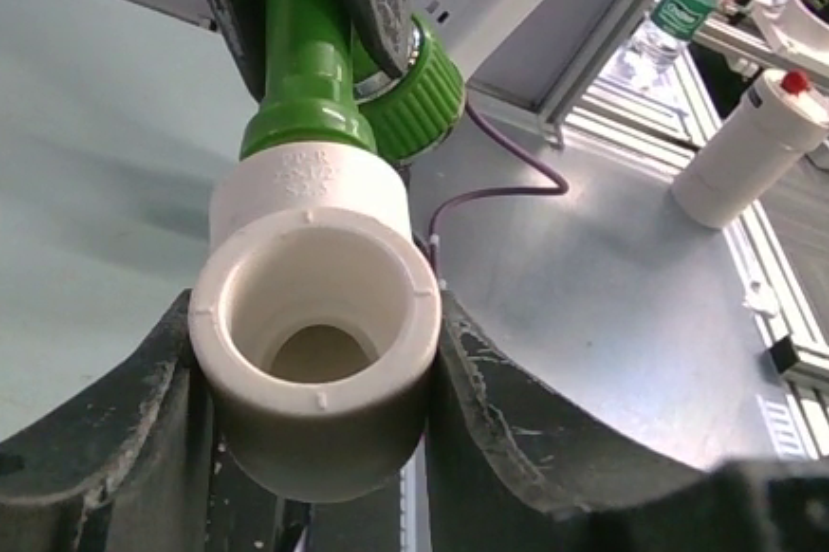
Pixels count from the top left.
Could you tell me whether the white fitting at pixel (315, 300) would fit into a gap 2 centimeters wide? no
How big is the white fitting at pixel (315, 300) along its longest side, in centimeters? 5.7
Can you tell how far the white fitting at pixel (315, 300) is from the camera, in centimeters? 12.6
